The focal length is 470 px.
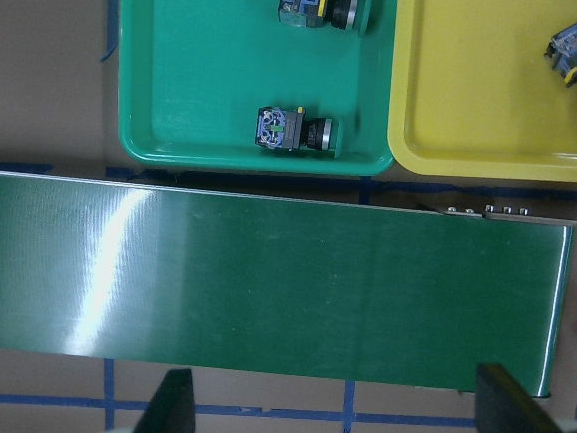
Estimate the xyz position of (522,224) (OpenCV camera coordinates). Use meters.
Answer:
(0.190, 0.007, 0.374)

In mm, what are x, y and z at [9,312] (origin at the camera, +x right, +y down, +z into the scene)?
(-237, 82, 399)

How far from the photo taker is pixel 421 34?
0.420 metres

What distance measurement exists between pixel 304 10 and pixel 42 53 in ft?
0.819

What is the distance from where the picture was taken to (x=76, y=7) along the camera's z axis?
0.430m

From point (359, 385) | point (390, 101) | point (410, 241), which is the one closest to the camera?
point (410, 241)

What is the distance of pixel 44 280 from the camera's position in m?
0.394

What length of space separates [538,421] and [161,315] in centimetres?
33.3

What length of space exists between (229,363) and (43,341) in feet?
0.525

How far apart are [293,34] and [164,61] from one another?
4.81 inches

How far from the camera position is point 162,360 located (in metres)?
0.400

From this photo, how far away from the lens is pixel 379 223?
37.8cm

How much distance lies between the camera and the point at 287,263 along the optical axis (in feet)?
1.268

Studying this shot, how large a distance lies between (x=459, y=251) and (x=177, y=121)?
27.9 cm

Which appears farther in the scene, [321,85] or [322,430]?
[322,430]

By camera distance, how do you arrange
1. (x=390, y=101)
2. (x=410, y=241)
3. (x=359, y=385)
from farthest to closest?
1. (x=359, y=385)
2. (x=390, y=101)
3. (x=410, y=241)

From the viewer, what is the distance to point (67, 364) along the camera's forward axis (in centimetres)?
48.2

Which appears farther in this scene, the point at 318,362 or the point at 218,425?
the point at 218,425

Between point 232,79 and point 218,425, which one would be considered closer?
point 232,79

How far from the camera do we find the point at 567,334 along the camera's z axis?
0.460 meters

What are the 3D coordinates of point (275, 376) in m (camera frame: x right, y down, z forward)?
(-0.013, 0.162, 0.475)

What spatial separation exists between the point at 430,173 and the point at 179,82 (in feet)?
0.805

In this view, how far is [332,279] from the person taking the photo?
0.387 m
